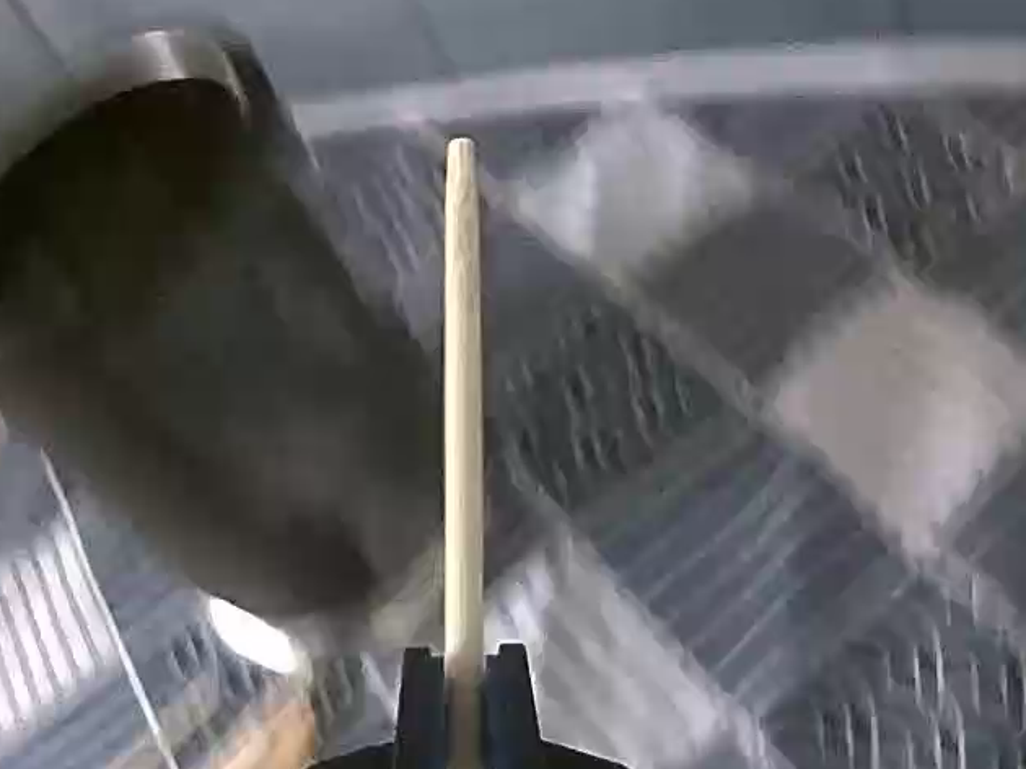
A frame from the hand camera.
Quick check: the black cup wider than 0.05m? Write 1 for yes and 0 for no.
1
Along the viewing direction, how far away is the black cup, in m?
0.21
